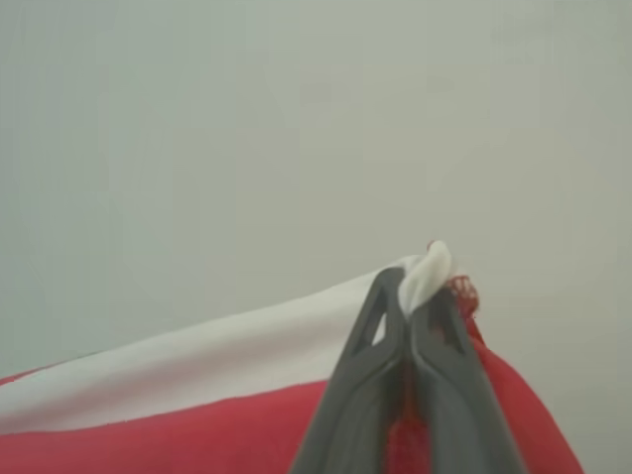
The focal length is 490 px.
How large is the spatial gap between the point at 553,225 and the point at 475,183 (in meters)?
0.08

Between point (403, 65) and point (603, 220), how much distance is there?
0.750ft

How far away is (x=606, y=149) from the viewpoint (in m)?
0.38

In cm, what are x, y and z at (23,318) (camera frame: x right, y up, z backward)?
(-33.8, -9.8, -64.5)

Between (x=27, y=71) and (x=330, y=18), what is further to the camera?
(x=27, y=71)

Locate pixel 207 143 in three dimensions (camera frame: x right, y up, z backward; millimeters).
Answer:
(-102, 92, -517)

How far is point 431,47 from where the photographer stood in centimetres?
42.9

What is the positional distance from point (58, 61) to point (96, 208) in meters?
0.15

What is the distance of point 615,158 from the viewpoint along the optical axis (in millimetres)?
380

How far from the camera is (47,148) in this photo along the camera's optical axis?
58.1 centimetres

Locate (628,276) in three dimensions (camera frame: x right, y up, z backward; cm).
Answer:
(27.8, -3.3, -38.3)

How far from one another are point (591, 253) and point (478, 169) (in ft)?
0.42

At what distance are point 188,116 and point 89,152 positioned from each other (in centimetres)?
12.0

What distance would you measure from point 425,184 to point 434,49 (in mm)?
120

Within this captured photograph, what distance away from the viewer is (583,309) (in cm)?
40.0

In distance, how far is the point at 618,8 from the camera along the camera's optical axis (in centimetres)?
36.9

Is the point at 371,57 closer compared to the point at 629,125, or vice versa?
the point at 629,125

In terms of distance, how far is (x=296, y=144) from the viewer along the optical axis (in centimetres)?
48.4

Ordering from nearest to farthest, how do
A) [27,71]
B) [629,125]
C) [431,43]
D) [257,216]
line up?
[629,125] → [431,43] → [257,216] → [27,71]

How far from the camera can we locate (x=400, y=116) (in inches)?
17.54

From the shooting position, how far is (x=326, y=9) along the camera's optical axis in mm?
460

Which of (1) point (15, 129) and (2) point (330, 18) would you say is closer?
(2) point (330, 18)

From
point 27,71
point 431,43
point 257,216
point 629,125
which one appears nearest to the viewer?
point 629,125
